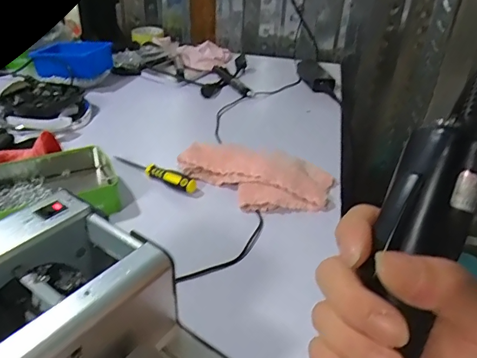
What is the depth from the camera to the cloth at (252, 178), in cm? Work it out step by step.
Opposite edges: (177, 161), (332, 186)
Actual size parallel to the image plane: about 22.0 cm
Apparent size = sqrt((332 - 177)^2 + (186 - 161)^2) = 157 px
Focal length: about 430 px
Distance = focal length * actual size / apparent size = 430 * 22.0 / 157 = 60.3 cm
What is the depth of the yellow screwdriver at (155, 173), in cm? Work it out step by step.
Opposite edges: (114, 156), (194, 192)
Actual size parallel to the image plane: about 12.7 cm
Apparent size = sqrt((194 - 114)^2 + (192 - 156)^2) = 88 px
Distance = focal length * actual size / apparent size = 430 * 12.7 / 88 = 62.1 cm
